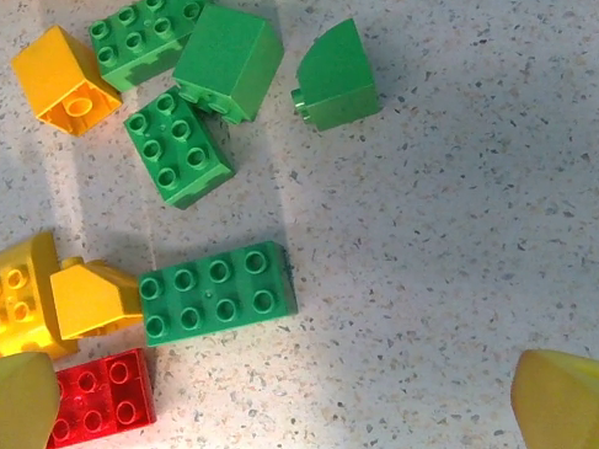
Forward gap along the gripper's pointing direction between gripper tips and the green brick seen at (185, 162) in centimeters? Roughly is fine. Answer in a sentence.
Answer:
The fingertips would draw even with the green brick seen at (185, 162) after a forward move of 13 cm.
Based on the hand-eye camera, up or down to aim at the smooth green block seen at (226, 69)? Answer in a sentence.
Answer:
To aim directly at the smooth green block seen at (226, 69), the end effector must shift, in its own camera frame, up.
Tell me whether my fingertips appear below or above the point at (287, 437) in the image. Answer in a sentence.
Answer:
In the image, the fingertips are above the point at (287, 437).
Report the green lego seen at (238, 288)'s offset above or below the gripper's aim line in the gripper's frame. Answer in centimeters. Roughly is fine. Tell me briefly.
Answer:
The gripper should go 5 cm down.
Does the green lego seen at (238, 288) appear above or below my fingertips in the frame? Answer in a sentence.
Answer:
In the frame, the green lego seen at (238, 288) is above the fingertips.
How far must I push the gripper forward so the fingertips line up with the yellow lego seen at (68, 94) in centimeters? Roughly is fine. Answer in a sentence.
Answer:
Along the tool axis, the yellow lego seen at (68, 94) sits beyond the tool tip by 16 cm.
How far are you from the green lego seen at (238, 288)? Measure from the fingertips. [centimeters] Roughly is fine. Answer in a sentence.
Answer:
Distance from the claw tips to the green lego seen at (238, 288) is estimated at 11 cm.
